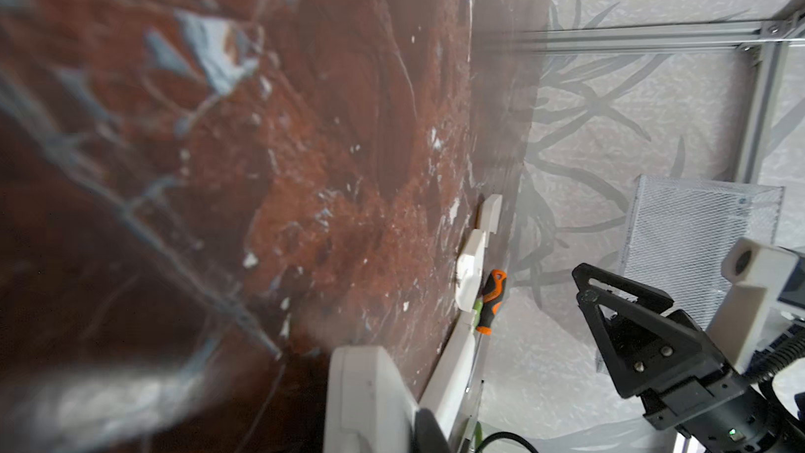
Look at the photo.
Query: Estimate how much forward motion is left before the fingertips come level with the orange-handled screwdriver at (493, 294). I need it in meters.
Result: Approx. 0.286 m.
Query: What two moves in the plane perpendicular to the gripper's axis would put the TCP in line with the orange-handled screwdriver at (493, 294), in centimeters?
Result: It's 15.2 cm to the right and 16.1 cm down.
